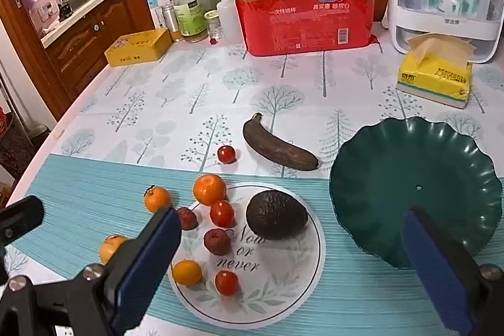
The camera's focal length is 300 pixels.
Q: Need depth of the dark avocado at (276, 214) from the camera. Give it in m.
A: 0.317 m.
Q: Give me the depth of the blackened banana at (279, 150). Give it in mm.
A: 413 mm.
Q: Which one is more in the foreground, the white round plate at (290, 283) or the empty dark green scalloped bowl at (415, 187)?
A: The white round plate.
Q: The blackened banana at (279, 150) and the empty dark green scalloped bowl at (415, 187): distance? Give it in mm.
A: 191 mm.
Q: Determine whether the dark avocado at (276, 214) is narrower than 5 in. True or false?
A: True.
